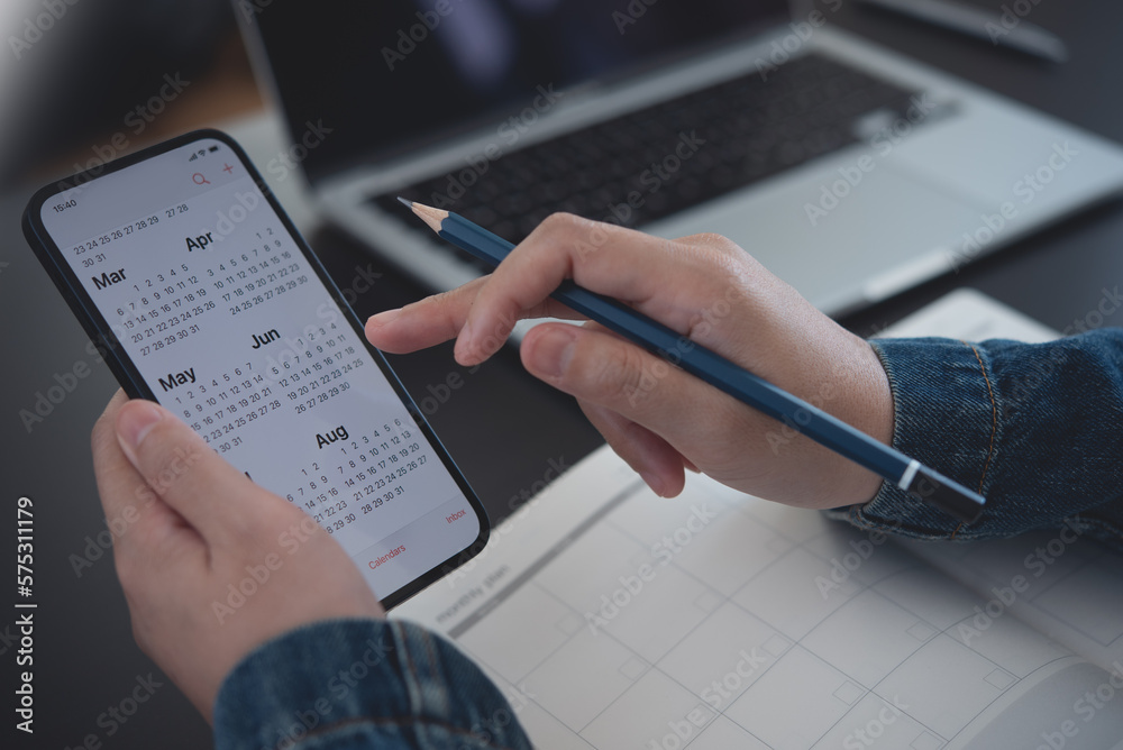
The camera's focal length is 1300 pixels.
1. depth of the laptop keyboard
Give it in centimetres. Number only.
57.6
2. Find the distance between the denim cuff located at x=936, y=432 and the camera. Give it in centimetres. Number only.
39.2
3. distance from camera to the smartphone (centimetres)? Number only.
39.0
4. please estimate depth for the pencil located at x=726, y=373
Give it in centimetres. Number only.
35.2
